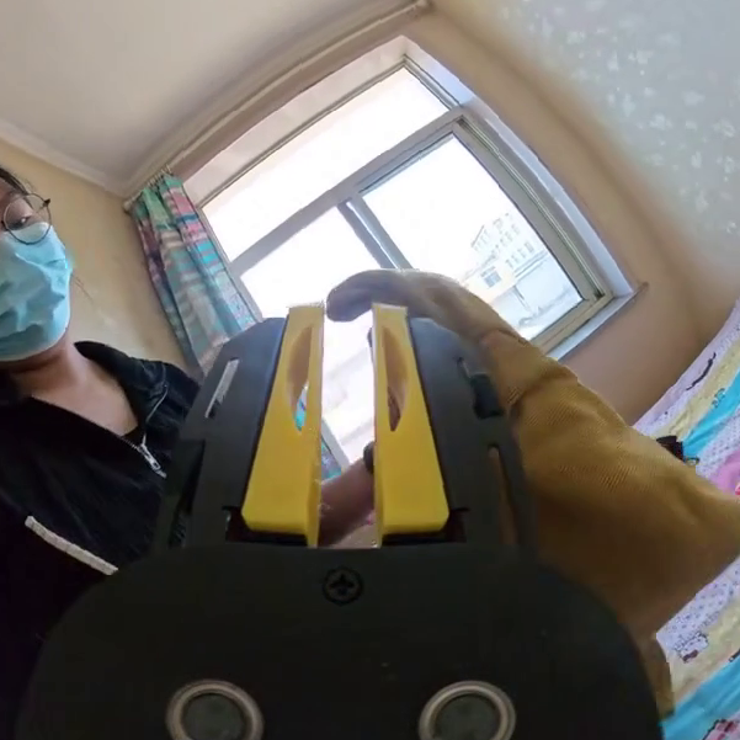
How much distance separates the camera from the point at x=594, y=192?
(A) 249 centimetres (B) 132 centimetres
(B) 132 centimetres
For the point at x=608, y=260 and the point at x=244, y=442, whose distance to the camera is larger?
(A) the point at x=244, y=442 (B) the point at x=608, y=260
(B) the point at x=608, y=260
What's the range from the camera to the point at x=108, y=216?
(A) 137 centimetres (B) 89 centimetres
(A) 137 centimetres
Give me the depth of the point at x=111, y=129.
(A) 365 centimetres (B) 117 centimetres (C) 207 centimetres (D) 646 centimetres
(B) 117 centimetres
From where this photo was taken, how far away is the point at x=489, y=153?
(A) 157 centimetres (B) 236 centimetres (C) 104 centimetres (D) 69 centimetres
(A) 157 centimetres
